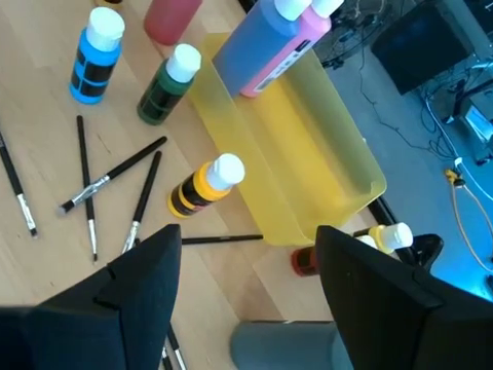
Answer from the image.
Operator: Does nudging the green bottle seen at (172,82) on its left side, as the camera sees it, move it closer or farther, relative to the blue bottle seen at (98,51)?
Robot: farther
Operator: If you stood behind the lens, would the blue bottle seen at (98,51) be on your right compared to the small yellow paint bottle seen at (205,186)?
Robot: no
